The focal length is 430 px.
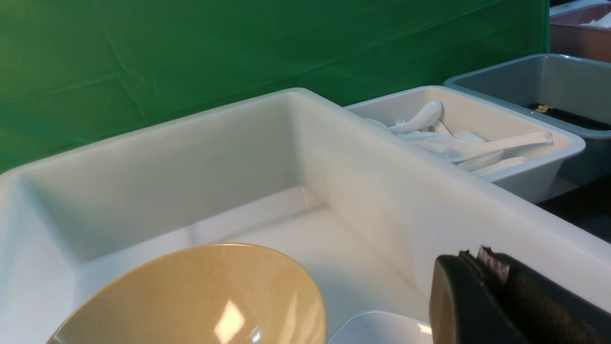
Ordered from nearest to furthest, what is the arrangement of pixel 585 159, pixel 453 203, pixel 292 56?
1. pixel 453 203
2. pixel 585 159
3. pixel 292 56

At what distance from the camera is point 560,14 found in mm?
907

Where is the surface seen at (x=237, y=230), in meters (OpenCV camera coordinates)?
(-0.098, 0.075, 0.603)

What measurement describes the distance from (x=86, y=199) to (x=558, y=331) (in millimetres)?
584

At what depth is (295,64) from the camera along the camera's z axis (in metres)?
0.647

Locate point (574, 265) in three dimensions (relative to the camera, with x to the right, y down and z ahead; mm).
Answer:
(154, 51, 251)

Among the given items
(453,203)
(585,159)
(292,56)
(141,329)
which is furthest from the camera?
(292,56)

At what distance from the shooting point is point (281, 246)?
0.553 m

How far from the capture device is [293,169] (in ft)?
2.172

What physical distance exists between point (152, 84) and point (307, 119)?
8.52 inches

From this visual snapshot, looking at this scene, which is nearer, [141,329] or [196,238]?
[141,329]

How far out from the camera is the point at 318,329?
32.4 centimetres

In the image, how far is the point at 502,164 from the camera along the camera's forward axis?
0.522 metres

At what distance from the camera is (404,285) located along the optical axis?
1.503ft

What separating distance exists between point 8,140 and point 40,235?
0.138 meters

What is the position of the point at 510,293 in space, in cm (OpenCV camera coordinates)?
(4.6, 2.6, 9.8)

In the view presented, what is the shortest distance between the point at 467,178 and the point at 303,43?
38.4 cm

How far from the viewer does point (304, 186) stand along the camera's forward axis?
670 millimetres

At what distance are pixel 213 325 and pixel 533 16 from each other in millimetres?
736

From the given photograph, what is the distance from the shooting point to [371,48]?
680 mm

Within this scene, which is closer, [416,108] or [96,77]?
[96,77]

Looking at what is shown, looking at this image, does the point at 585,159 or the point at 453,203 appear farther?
the point at 585,159

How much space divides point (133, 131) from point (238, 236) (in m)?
0.200
